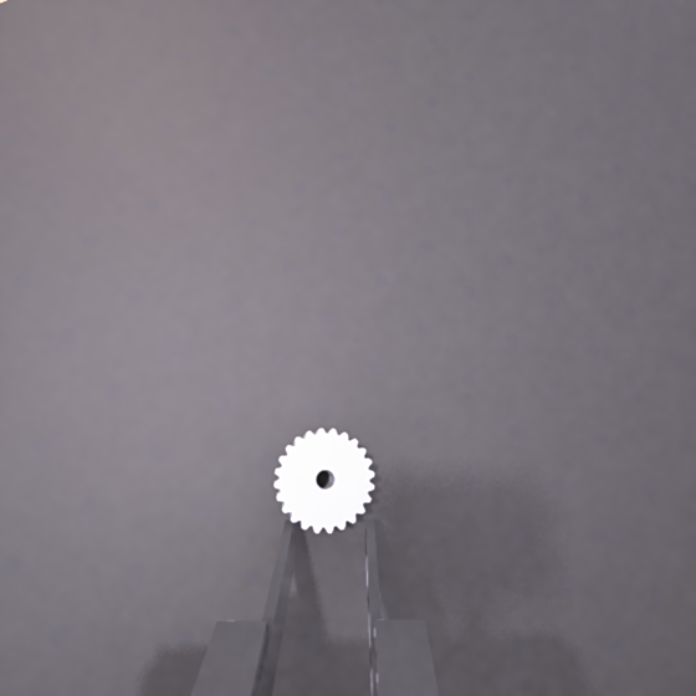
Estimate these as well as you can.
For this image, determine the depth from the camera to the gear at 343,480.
16.1 cm
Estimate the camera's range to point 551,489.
19.2 cm
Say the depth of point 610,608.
18.3 cm
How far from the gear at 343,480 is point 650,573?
13.9 cm
